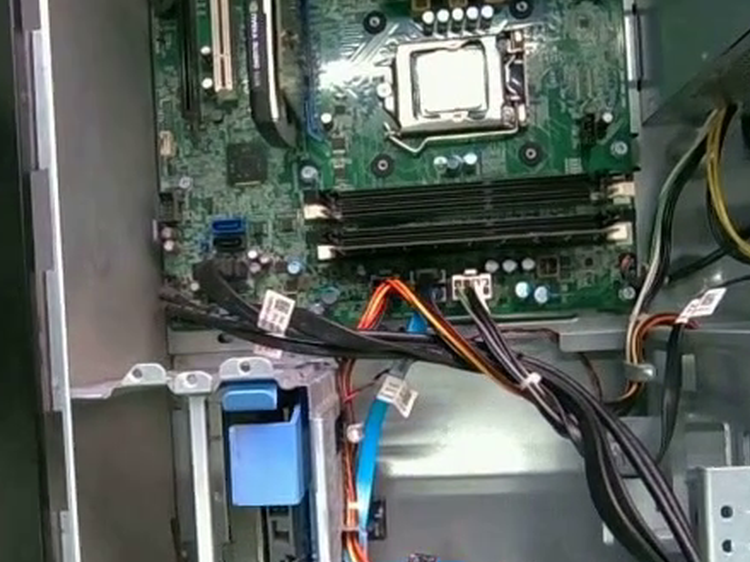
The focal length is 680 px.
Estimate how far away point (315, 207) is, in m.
0.33
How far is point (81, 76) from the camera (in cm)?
28.1
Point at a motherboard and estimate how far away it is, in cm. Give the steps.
Location: (390, 96)
Edge pixels: (158, 120), (631, 120)
Apparent span = 631 - 158 = 473 px
Real span ≈ 24.5 cm
Distance = focal length · real span / apparent span = 680 · 24.5 / 473 = 35.2 cm
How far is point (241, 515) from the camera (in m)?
0.22
